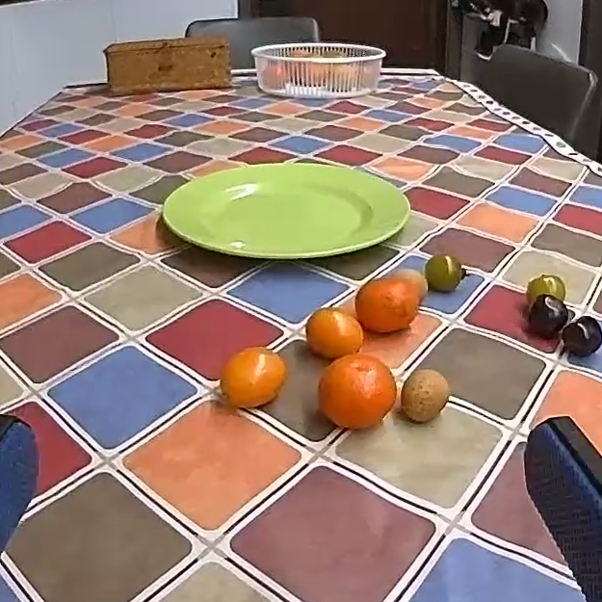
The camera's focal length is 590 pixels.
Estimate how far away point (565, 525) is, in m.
0.090
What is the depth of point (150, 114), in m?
0.963
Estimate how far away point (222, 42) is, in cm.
112.5
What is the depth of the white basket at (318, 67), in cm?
111.9
